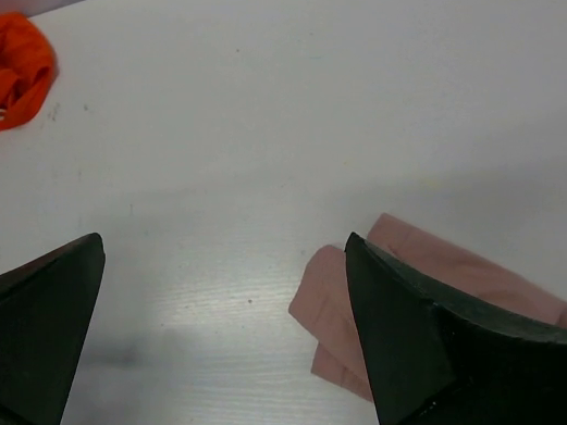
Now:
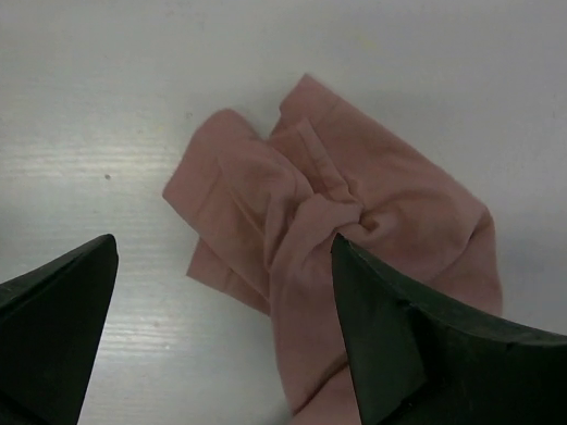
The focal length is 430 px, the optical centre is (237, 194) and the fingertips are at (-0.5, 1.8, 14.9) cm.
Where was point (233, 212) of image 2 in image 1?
[341, 322]
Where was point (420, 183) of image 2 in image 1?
[495, 286]
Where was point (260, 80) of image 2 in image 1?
[350, 222]
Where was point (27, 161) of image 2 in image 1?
[197, 294]
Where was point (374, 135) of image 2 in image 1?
[448, 252]
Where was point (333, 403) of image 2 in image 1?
out of view
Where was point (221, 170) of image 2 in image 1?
[328, 290]
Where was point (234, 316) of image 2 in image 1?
[353, 408]
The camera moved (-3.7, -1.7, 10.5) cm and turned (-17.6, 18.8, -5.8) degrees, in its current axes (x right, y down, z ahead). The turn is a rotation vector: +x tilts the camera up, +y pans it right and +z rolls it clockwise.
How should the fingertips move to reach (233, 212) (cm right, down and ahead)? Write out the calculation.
Match in image 1: (341, 322)
Lens distortion: small
With the camera's turn undone = (341, 322) rotated by (17.6, -18.8, 5.8) degrees = (190, 186)
Parallax in x = 190 - 233 = -43 px
Pixels from centre = 190 - 237 = -47 px
Depth = (focal length × move right - pixels from centre × move ahead) / parallax = (430 × (-3.7) - (-47) × 10.5) / (-43) = (-1591 - (-493.5)) / (-43) = -1097.5 / (-43) = 25.5 cm
Right of the camera = (x - centre x) × depth / focal length = (233 - 237) × 25.5 / 430 = -0.2 cm
Down from the camera = (y - centre y) × depth / focal length = (212 - 194) × 25.5 / 430 = 1.1 cm
Offset = (right, down, depth) - fingertips = (-0.2, 1.1, 25.5) - (-0.5, 1.8, 14.9) = (0.3, -0.7, 10.6) cm
Would closing now pinch that exact spot? no
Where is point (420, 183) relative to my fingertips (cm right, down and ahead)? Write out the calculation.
Match in image 1: (495, 286)
Lens distortion: small
With the camera's turn undone = (495, 286) rotated by (17.6, -18.8, 5.8) degrees = (323, 164)
Parallax in x = 323 - 420 = -97 px
Pixels from centre = 323 - 237 = 86 px
Depth = (focal length × move right - pixels from centre × move ahead) / parallax = (430 × (-3.7) - 86 × 10.5) / (-97) = (-1591 - 903) / (-97) = -2494 / (-97) = 25.7 cm
Right of the camera = (x - centre x) × depth / focal length = (420 - 237) × 25.7 / 430 = 10.9 cm
Down from the camera = (y - centre y) × depth / focal length = (183 - 194) × 25.7 / 430 = -0.7 cm
Offset = (right, down, depth) - fingertips = (10.9, -0.7, 25.7) - (-0.5, 1.8, 14.9) = (11.4, -2.5, 10.8) cm
Would closing now pinch that exact spot? no
